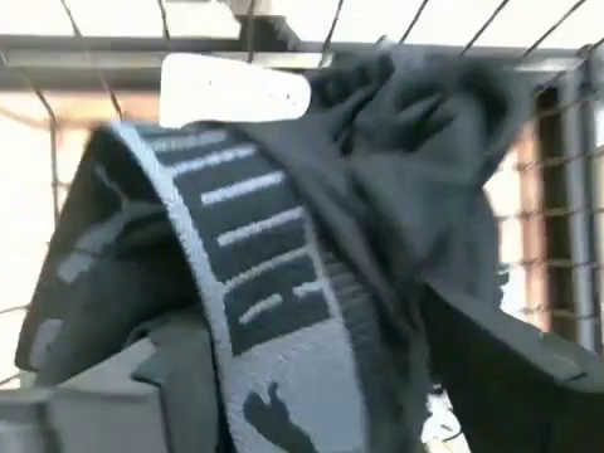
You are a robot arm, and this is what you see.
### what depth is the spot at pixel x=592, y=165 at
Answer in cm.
20.0 cm

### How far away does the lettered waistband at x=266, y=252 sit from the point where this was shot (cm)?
8.6 cm

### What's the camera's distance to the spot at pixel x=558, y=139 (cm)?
20.1 cm

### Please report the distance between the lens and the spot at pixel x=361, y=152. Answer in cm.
10.5 cm

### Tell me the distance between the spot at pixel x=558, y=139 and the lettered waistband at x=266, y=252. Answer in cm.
18.4 cm

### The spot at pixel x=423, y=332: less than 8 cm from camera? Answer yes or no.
no

